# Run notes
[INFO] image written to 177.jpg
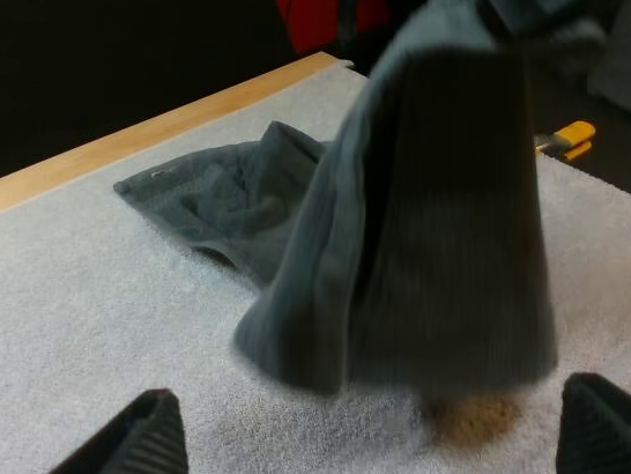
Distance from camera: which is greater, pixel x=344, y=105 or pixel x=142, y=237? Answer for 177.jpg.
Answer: Pixel x=344, y=105.
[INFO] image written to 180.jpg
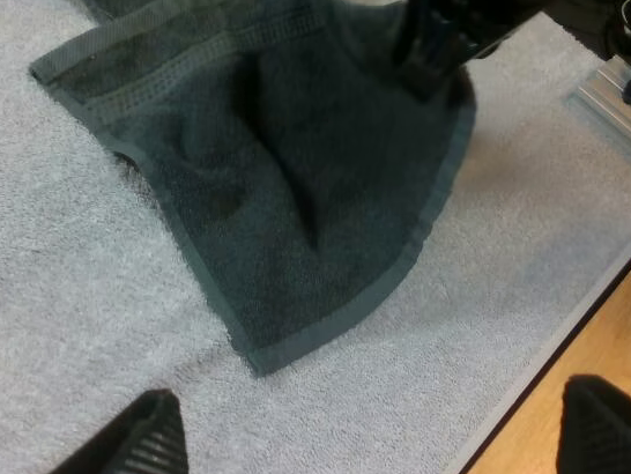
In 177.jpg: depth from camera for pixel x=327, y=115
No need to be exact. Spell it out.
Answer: Seventy-nine centimetres.
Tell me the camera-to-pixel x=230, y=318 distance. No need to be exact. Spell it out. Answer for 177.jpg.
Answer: Fifty-five centimetres.
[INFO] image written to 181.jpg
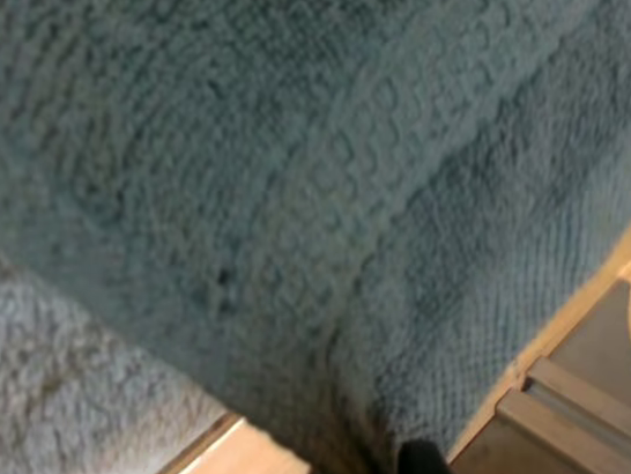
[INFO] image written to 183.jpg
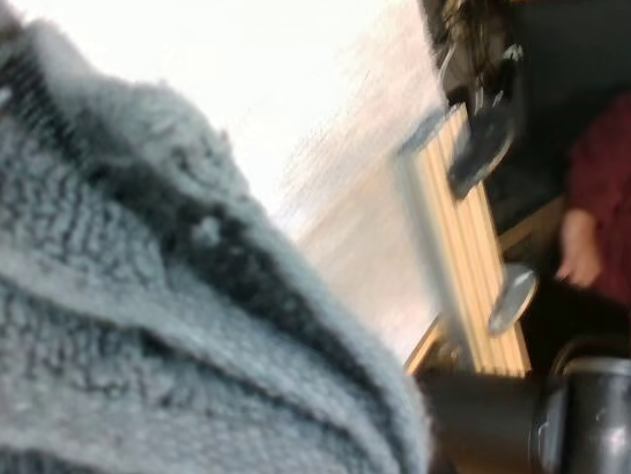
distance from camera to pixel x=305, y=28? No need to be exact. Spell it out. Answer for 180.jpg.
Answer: Fifty-one centimetres.
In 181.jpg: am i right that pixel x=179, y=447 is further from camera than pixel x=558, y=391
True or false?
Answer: False.
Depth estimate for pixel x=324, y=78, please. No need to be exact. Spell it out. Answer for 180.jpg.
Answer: Fifty centimetres.
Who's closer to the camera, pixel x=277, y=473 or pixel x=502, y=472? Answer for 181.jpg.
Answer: Pixel x=277, y=473.
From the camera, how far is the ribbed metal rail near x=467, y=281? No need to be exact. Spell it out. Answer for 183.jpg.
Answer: Forty-seven centimetres.
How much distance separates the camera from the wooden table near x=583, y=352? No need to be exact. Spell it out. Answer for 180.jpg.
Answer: Forty-six centimetres.
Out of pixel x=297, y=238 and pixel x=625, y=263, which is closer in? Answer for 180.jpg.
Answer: Pixel x=297, y=238.
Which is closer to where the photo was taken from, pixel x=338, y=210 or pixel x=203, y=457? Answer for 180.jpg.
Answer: Pixel x=203, y=457.
